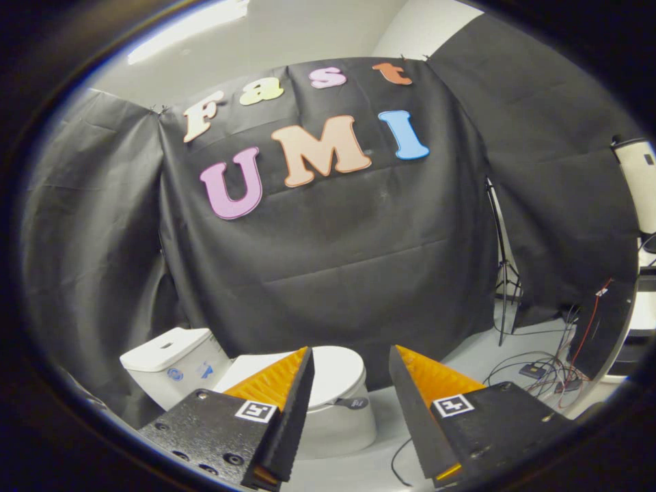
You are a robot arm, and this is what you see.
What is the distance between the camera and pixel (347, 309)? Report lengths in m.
About 0.85 meters.
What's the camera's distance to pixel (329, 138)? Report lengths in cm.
About 80 centimeters.
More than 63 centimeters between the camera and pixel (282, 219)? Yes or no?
yes
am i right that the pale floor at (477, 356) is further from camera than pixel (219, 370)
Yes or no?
yes
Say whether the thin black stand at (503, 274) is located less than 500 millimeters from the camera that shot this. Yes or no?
no
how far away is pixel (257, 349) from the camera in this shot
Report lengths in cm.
Roughly 89 centimeters.
